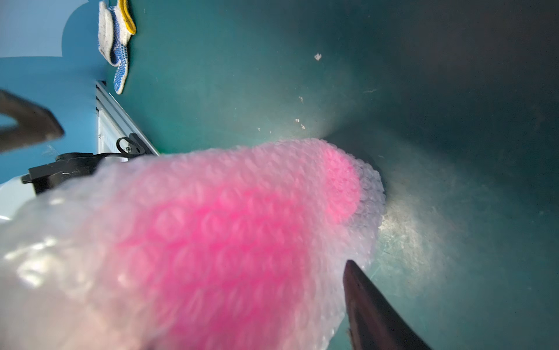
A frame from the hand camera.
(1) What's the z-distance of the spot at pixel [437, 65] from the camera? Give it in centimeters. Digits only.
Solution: 14.0
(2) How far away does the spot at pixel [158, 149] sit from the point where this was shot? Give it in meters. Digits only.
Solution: 0.367
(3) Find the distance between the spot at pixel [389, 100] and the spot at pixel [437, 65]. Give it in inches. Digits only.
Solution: 1.4
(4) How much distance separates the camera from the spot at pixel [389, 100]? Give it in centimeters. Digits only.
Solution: 15.8
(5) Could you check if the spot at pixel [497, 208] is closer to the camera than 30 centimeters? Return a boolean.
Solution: True
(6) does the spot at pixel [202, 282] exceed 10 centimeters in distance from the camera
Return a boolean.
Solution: False
